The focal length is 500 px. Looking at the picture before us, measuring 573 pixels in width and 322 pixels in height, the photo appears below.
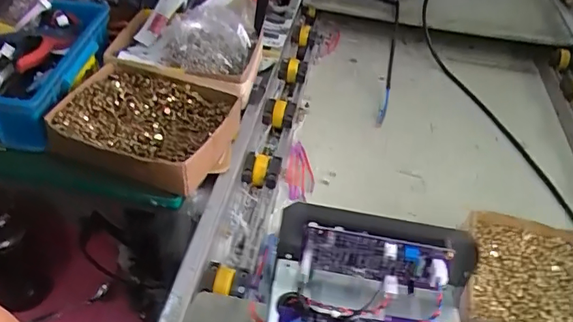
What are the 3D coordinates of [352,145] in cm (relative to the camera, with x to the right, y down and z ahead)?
(20.2, -4.9, 153.5)

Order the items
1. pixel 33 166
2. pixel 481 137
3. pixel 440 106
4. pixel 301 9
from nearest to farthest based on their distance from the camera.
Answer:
pixel 33 166
pixel 481 137
pixel 440 106
pixel 301 9

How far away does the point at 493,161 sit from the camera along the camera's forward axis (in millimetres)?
1038

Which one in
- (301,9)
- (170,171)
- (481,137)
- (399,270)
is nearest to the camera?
(399,270)

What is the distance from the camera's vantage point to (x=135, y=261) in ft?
2.998

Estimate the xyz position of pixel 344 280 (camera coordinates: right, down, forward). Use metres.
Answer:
(0.048, 0.099, 0.414)

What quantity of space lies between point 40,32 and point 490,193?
37.83 inches

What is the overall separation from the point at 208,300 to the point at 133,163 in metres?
0.196

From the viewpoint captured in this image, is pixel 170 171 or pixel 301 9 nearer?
pixel 170 171

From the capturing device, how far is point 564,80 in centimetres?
100.9

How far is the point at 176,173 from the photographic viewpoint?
0.626m

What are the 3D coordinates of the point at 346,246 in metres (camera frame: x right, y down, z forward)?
(0.047, 0.066, 0.388)

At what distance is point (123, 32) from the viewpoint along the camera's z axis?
86.0 centimetres

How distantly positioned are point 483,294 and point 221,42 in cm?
56.0

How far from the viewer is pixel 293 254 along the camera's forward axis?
1.408 ft

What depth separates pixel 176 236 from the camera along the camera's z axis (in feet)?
2.208

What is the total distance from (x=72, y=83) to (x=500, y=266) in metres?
0.654

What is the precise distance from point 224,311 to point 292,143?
40.1 cm

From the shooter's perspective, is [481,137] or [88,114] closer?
[88,114]

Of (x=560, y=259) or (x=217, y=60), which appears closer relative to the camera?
(x=560, y=259)

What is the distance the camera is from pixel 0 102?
0.652 metres

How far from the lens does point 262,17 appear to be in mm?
1064

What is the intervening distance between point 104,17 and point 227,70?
0.247m
